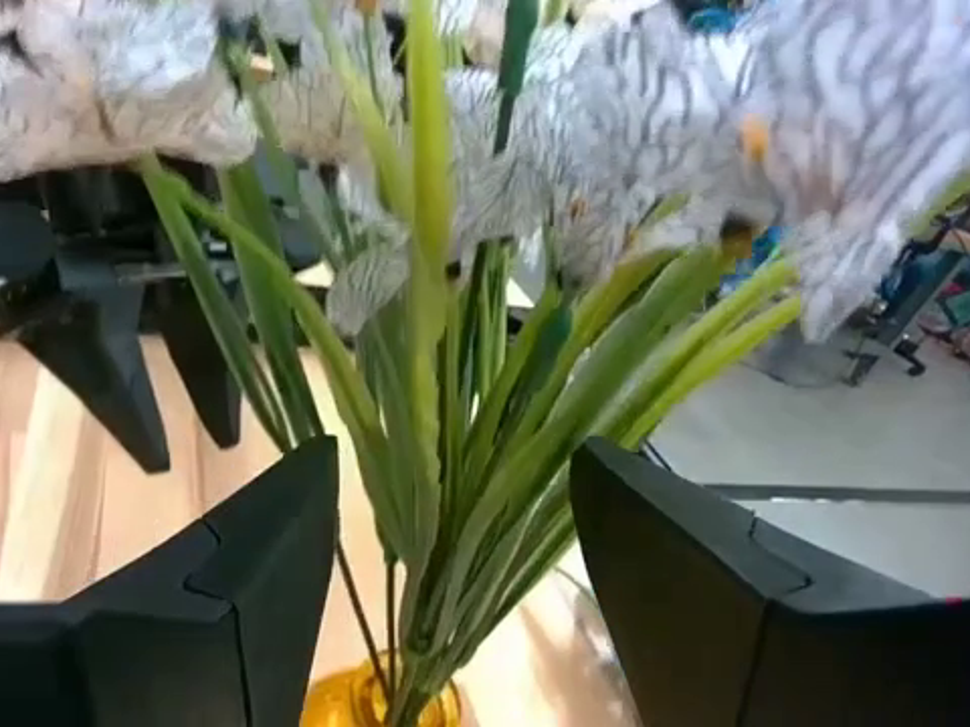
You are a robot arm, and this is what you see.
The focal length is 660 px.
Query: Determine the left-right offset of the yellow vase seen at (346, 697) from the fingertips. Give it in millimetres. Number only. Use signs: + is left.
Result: 30
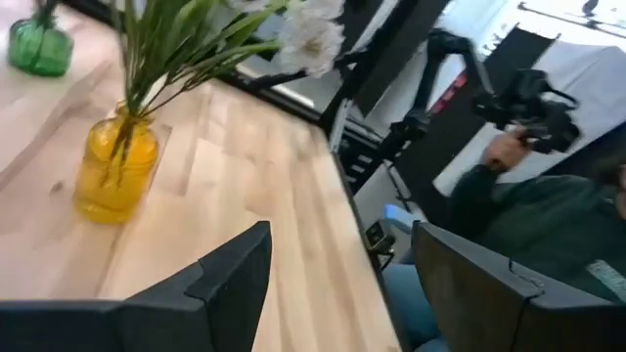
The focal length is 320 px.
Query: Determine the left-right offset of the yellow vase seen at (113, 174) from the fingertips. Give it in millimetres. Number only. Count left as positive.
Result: 206
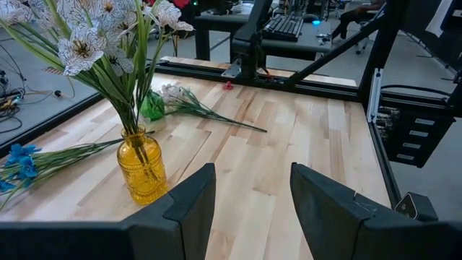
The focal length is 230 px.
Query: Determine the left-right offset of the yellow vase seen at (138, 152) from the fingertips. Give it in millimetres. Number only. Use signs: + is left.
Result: 145
